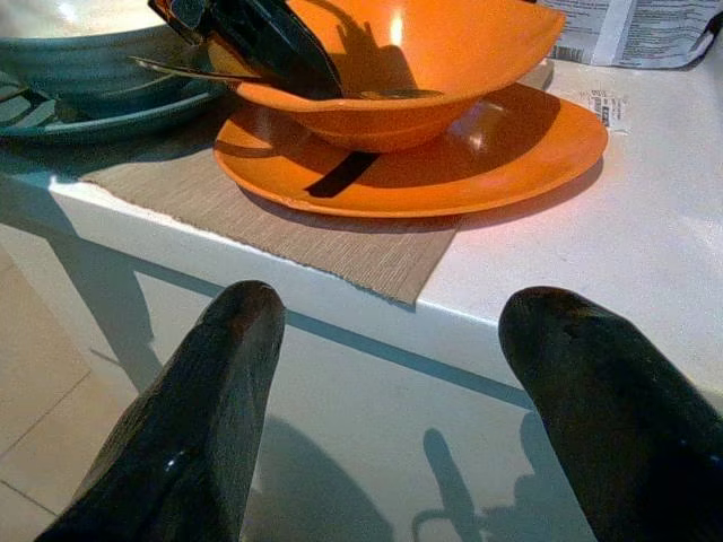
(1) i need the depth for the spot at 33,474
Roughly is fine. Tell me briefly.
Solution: Roughly 869 millimetres from the viewpoint.
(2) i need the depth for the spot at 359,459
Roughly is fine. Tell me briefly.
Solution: Roughly 329 millimetres from the viewpoint.
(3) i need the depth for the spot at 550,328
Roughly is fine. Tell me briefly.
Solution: Roughly 84 millimetres from the viewpoint.
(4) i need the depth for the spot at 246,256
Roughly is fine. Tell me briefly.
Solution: Roughly 220 millimetres from the viewpoint.
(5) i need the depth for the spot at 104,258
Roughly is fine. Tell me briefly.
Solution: Roughly 307 millimetres from the viewpoint.
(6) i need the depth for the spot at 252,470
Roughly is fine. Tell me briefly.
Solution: Roughly 80 millimetres from the viewpoint.
